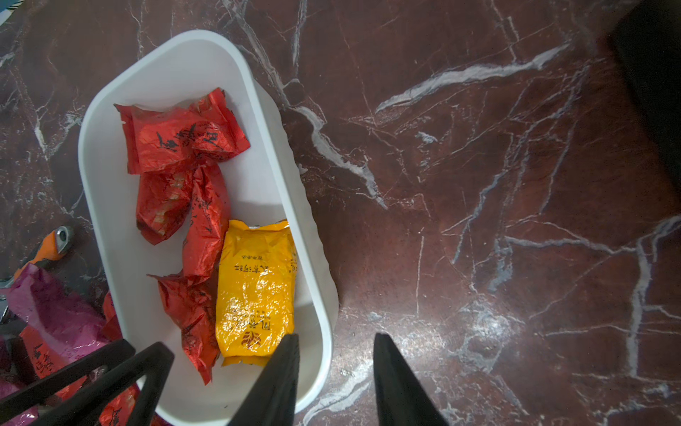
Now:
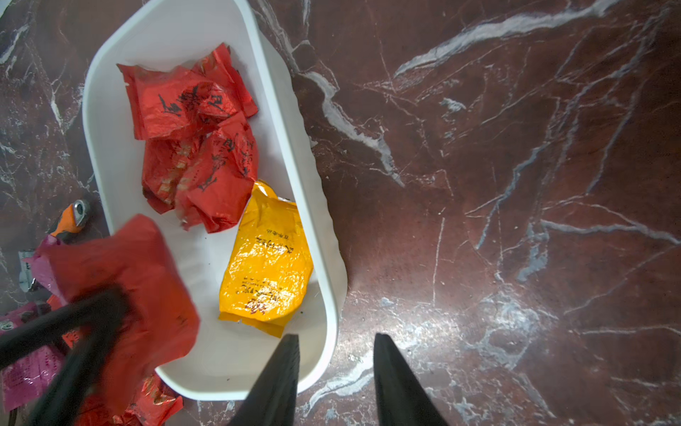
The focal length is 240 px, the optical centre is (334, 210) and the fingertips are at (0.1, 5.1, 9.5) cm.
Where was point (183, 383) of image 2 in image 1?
[180, 414]
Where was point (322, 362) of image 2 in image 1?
[318, 376]
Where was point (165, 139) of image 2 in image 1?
[159, 173]
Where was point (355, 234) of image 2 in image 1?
[344, 254]
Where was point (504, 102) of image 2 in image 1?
[469, 136]
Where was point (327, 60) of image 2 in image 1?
[316, 97]
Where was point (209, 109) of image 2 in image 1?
[204, 145]
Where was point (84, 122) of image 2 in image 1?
[80, 157]
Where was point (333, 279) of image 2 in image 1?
[325, 297]
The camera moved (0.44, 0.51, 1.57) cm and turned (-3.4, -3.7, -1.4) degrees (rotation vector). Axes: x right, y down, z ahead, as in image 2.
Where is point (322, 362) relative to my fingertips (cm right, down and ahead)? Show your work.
Match in image 1: (318, 376)
Lens distortion: small
With the camera's turn undone = (318, 376) rotated by (3.4, 3.7, 1.4) degrees = (330, 355)
Parallax in x = 330 - 322 = 8 px, too small to triangulate
Depth ~ 13.2 cm
Right of the camera ~ -0.7 cm
Down from the camera ~ 7.9 cm
Offset = (right, down, depth) - fingertips = (-0.7, 7.9, 13.2) - (0.1, 5.1, 9.5) = (-0.8, 2.8, 3.7) cm
Between the fingers? no
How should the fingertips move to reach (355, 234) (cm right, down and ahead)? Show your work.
Match in image 1: (344, 254)
Lens distortion: small
With the camera's turn undone = (344, 254) rotated by (3.4, 3.7, 1.4) degrees = (359, 240)
Parallax in y = 240 - 234 = 6 px, too small to triangulate
Depth ~ 18.9 cm
Right of the camera = (x - centre x) * depth / focal length = (355 - 334) * 18.9 / 240 = 1.7 cm
Down from the camera = (y - centre y) * depth / focal length = (234 - 210) * 18.9 / 240 = 1.9 cm
Offset = (right, down, depth) - fingertips = (1.7, 1.9, 18.9) - (0.1, 5.1, 9.5) = (1.6, -3.2, 9.4) cm
Between the fingers? no
